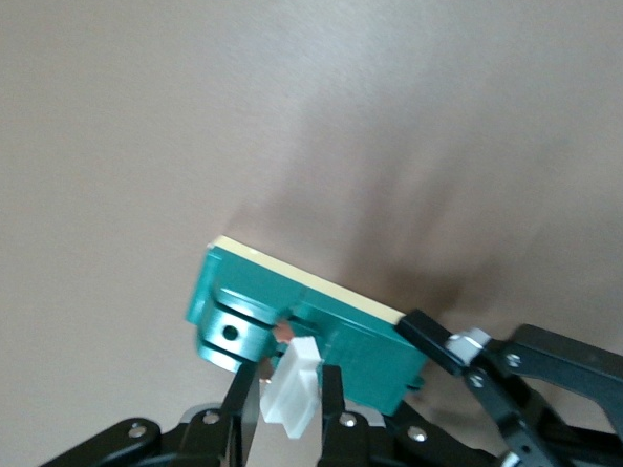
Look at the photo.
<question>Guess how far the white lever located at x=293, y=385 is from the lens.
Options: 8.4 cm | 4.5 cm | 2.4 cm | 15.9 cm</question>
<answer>15.9 cm</answer>
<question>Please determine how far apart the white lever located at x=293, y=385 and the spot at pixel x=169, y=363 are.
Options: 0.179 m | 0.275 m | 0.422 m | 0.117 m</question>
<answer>0.117 m</answer>
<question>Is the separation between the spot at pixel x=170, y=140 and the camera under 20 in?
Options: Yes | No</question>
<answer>Yes</answer>
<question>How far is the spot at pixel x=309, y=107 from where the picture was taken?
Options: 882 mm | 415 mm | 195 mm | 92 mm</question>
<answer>195 mm</answer>
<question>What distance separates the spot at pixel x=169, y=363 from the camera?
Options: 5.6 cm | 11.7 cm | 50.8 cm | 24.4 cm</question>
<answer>24.4 cm</answer>
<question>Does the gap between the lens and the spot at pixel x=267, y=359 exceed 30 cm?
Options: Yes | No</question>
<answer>No</answer>
